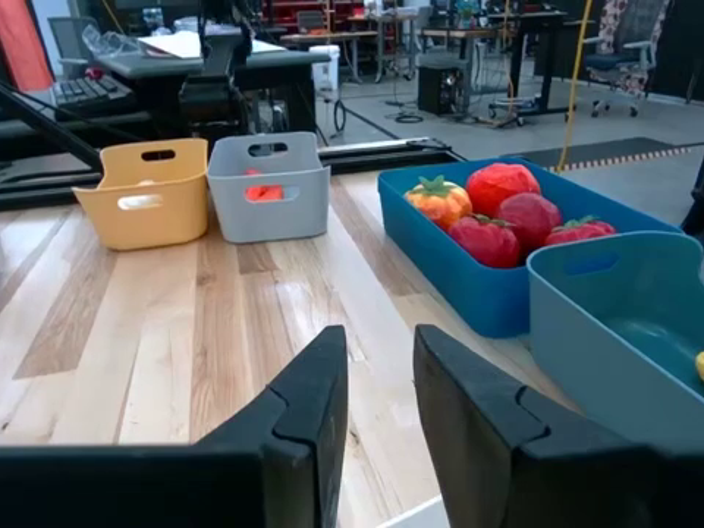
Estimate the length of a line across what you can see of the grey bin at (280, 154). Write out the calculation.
Actual span ~ 12.7 cm
Edge pixels: (211, 192), (328, 183)
Span in pixels = sqrt((328 - 211)**2 + (192 - 183)**2) = 117 px
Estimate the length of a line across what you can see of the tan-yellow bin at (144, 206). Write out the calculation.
Actual span ~ 13.2 cm
Edge pixels: (79, 201), (206, 189)
Span in pixels = sqrt((206 - 79)**2 + (201 - 189)**2) = 128 px
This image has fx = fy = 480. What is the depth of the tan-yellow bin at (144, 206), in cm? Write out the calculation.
Depth = focal length * actual span / span in pixels = 480 * 13.2 / 128 = 49.5 cm
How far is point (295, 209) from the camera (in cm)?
53.5
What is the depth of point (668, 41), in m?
5.472
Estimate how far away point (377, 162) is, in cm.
79.1
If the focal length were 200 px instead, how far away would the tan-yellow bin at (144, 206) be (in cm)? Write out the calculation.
Depth = focal length * actual span / span in pixels = 200 * 13.2 / 128 = 20.6 cm
